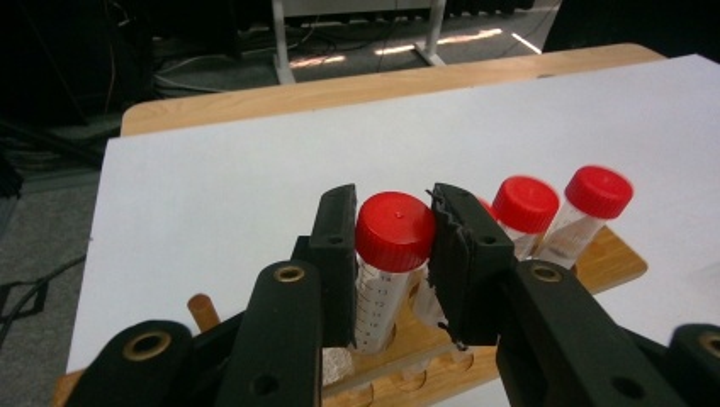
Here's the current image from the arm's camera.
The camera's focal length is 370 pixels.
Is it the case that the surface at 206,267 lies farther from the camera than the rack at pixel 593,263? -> Yes
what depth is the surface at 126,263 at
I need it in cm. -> About 25.4 cm
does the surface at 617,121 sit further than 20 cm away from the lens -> Yes
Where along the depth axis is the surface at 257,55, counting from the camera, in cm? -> About 186.0 cm
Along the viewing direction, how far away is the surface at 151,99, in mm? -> About 1431 mm
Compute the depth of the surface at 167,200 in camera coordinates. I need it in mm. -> About 296 mm
